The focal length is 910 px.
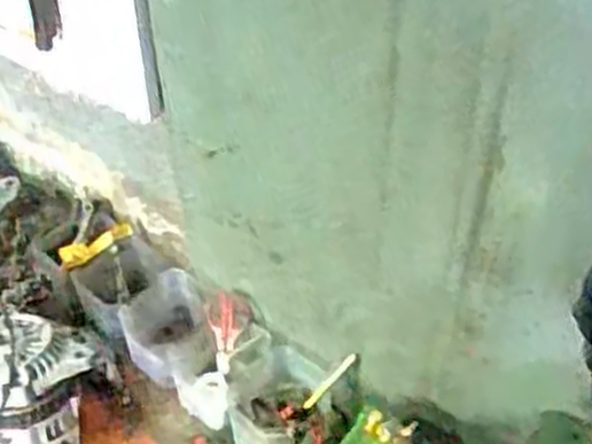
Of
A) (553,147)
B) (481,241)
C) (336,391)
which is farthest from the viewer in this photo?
(336,391)

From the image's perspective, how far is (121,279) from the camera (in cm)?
113.8

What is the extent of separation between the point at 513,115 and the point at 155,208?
586 millimetres

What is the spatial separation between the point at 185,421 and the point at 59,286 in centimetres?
23.0

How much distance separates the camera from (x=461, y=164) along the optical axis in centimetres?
75.0

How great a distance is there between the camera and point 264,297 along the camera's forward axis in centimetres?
105.2

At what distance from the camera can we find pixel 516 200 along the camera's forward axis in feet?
2.390

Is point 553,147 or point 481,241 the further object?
point 481,241

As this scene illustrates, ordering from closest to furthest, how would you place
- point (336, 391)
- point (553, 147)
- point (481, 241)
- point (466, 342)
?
point (553, 147) → point (481, 241) → point (466, 342) → point (336, 391)

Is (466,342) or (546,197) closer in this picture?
(546,197)

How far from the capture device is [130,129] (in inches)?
41.92

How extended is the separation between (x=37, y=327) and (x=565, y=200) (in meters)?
0.610

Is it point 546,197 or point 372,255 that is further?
point 372,255

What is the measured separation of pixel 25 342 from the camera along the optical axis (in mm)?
1009

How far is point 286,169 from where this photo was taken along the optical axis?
0.922 metres

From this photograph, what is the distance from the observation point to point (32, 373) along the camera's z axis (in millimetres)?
972

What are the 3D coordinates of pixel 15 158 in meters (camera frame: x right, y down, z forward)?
(-0.405, -0.091, 1.289)

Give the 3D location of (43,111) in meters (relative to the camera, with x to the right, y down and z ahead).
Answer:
(-0.325, -0.141, 1.151)

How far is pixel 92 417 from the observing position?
108.7cm

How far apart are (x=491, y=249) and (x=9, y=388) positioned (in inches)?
20.80

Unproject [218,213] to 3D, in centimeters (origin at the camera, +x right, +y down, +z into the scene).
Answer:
(-8.8, -0.9, 102.4)

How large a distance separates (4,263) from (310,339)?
1.277 ft

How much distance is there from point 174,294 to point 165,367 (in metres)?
0.091
